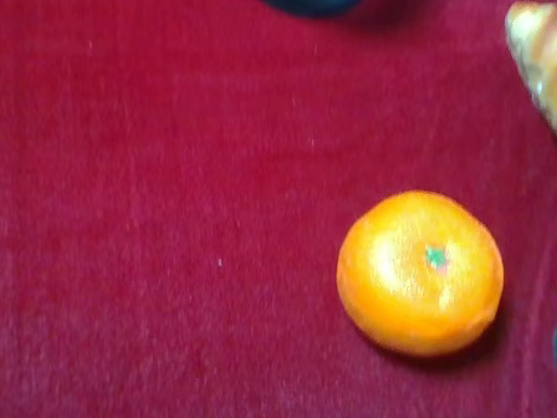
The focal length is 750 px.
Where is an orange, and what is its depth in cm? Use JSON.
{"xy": [419, 263], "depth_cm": 32.7}
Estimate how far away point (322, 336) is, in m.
0.363
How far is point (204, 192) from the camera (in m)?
0.391
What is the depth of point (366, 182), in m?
0.401
